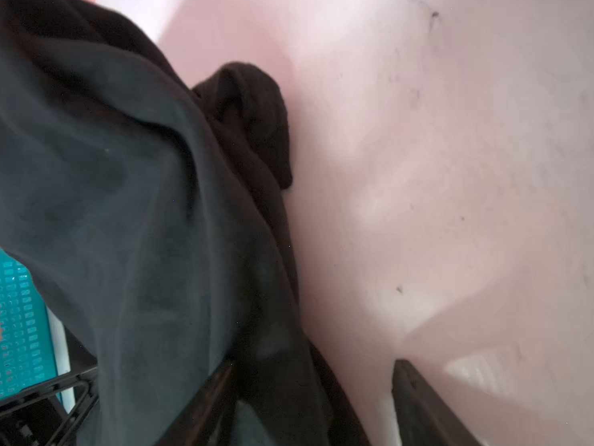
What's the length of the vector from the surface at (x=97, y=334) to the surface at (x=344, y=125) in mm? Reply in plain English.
My estimate is 146 mm.
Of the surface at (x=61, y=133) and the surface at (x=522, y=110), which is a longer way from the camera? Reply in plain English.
Farther: the surface at (x=61, y=133)
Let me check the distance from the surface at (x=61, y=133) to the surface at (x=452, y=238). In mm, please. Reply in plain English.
Roughly 125 mm.
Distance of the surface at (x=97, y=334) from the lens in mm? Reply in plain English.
137 mm, roughly.
